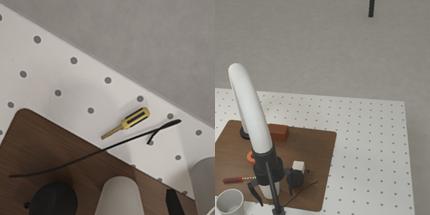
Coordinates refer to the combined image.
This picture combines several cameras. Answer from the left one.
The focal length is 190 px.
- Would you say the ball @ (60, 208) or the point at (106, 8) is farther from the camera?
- The point at (106, 8)
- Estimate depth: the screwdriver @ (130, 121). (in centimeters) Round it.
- About 25 cm
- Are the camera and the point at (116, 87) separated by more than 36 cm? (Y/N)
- N
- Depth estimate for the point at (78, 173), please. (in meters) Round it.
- About 0.30 m
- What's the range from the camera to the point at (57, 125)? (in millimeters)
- About 275 mm
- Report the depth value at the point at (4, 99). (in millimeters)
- About 270 mm
